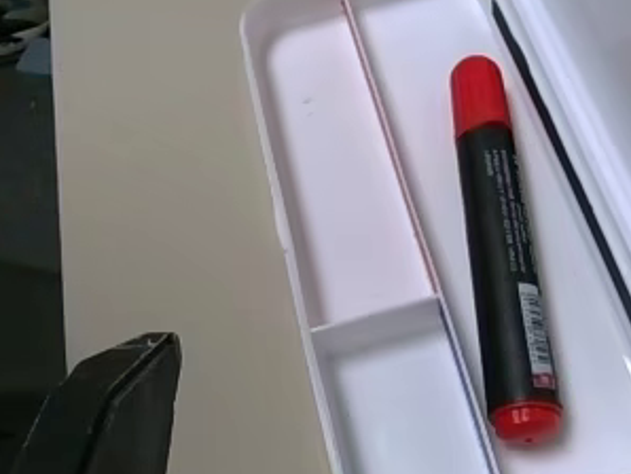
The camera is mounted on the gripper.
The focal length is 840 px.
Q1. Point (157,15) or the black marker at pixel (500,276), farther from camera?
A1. point (157,15)

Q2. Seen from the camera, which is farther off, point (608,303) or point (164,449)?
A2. point (608,303)

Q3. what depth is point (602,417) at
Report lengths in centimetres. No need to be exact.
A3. about 20 cm

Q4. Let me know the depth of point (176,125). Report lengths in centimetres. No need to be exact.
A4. about 29 cm

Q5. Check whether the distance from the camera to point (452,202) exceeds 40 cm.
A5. no

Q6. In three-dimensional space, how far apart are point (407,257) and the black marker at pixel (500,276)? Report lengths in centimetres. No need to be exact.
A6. about 3 cm

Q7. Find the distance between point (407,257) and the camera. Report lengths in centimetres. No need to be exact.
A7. about 24 cm

